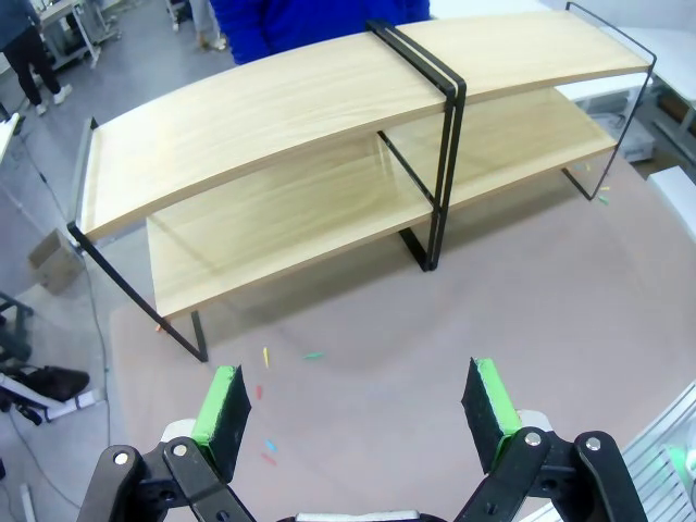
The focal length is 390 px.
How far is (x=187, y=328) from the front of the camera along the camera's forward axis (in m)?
0.644

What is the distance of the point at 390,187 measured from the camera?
0.563 m

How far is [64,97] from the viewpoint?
9.507 ft

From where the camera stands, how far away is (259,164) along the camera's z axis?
1.165ft

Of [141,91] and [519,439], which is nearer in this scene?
[519,439]

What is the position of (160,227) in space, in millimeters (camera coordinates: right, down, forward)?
(-290, -60, 564)

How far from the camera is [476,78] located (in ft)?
1.298

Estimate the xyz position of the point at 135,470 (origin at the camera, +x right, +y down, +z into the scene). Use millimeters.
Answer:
(-53, 51, 79)

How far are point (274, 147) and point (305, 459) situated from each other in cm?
42.6

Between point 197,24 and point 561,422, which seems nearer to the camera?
point 561,422

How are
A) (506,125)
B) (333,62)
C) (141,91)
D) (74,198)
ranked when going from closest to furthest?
(74,198) < (333,62) < (506,125) < (141,91)

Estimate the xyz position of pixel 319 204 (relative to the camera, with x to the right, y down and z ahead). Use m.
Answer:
(-0.041, -0.088, 0.557)

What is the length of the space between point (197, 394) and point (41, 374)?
1268 mm

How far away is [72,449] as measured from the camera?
129.5 centimetres

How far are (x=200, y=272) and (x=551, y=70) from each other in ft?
1.750

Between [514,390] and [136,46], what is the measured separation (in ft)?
14.656

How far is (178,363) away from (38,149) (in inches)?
128.65

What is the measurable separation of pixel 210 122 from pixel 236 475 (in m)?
0.482

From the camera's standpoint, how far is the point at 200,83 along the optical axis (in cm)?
44.1

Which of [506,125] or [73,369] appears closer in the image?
[506,125]

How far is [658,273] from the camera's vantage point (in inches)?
24.34

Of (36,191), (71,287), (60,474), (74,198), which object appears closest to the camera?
(74,198)

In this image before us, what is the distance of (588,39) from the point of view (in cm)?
46.4
